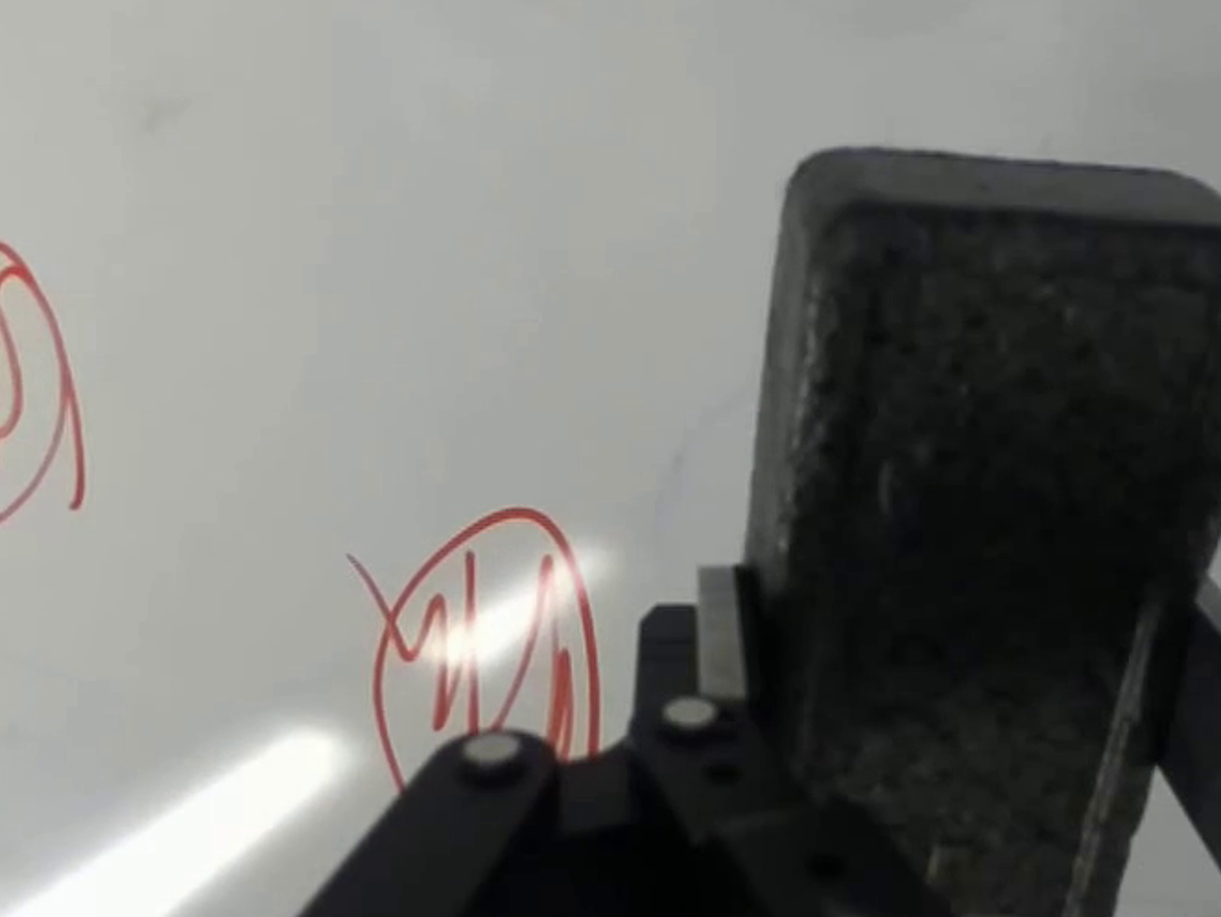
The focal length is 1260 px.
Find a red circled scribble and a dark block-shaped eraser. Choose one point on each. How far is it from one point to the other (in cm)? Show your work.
Red circled scribble: at (441, 639), depth: about 32.8 cm
Dark block-shaped eraser: at (1031, 307), depth: about 13.3 cm
Offset in the image plane: about 11.7 cm
Depth offset = 32.8 - 13.3 = 19.5 cm
Straight-line distance = sqrt(offset in the image plane^2 + depth offset^2) = sqrt(11.7^2 + 19.5^2) = 22.7 cm
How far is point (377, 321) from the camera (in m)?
0.320
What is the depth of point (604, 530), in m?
0.316
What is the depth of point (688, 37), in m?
0.295
